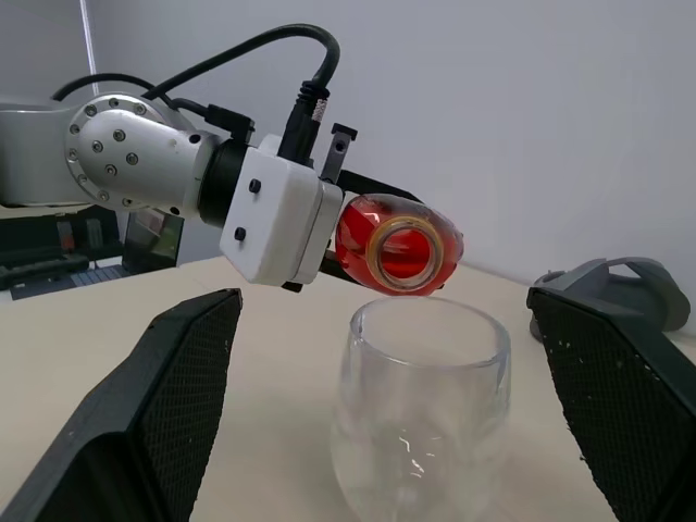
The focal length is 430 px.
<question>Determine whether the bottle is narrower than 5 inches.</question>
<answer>Yes</answer>
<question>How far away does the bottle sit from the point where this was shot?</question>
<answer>7.4 inches</answer>
